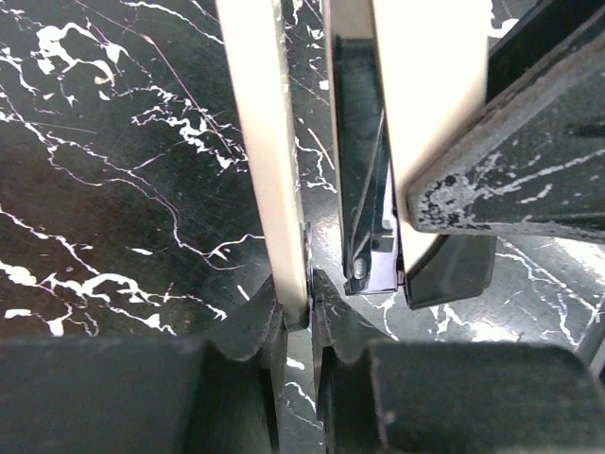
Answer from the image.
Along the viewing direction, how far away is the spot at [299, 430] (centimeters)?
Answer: Close to 22.6 cm.
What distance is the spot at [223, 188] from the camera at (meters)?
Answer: Depth: 0.211 m.
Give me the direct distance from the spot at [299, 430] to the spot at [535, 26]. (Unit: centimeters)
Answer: My estimate is 22.9 cm.
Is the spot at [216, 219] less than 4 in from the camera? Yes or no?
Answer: No.
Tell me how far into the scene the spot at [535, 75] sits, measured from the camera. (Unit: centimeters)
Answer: 6.4 cm.
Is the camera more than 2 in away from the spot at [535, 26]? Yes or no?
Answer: Yes.
